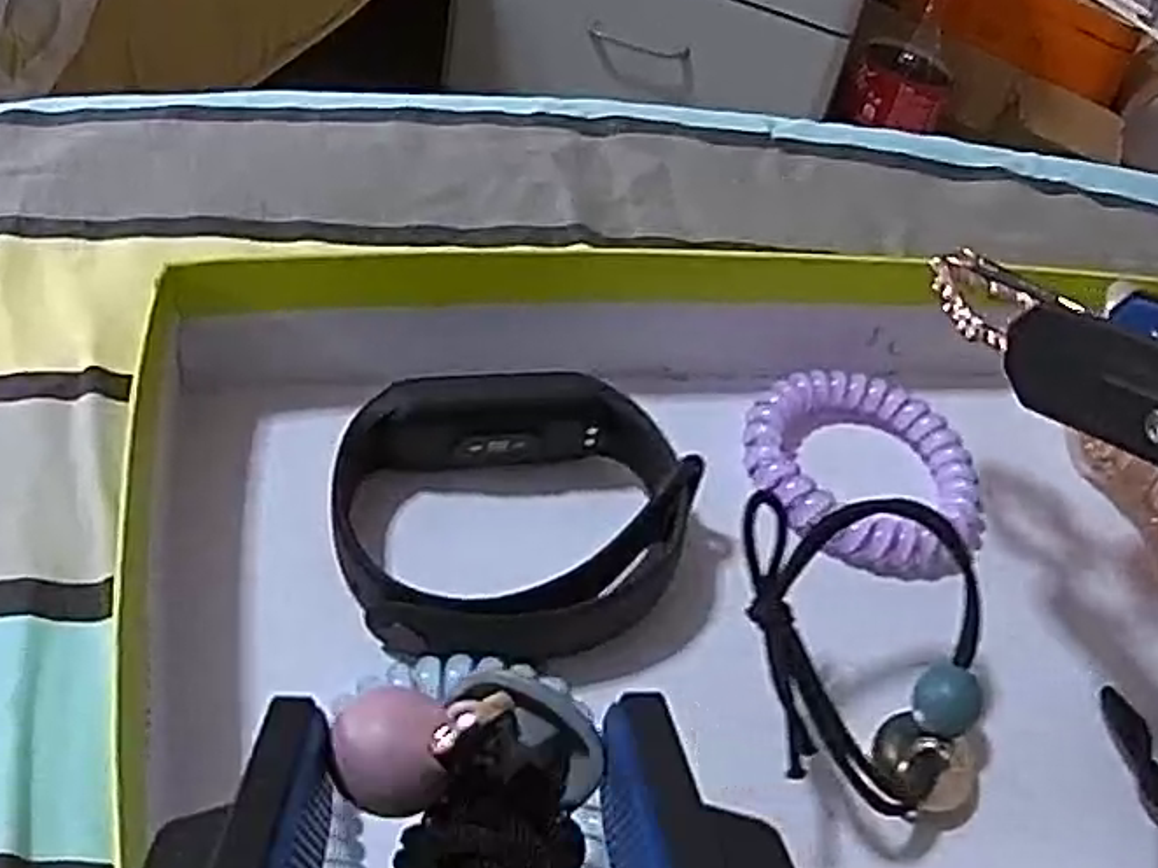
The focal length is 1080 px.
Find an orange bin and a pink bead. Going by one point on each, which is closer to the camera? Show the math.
Orange bin: at (1004, 7), depth ≈ 96.7 cm
Pink bead: at (383, 734), depth ≈ 11.3 cm
Comparison: 11.3 < 96.7
Answer: pink bead
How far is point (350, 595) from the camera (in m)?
0.18
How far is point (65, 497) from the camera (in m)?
0.19
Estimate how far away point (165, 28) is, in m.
0.66
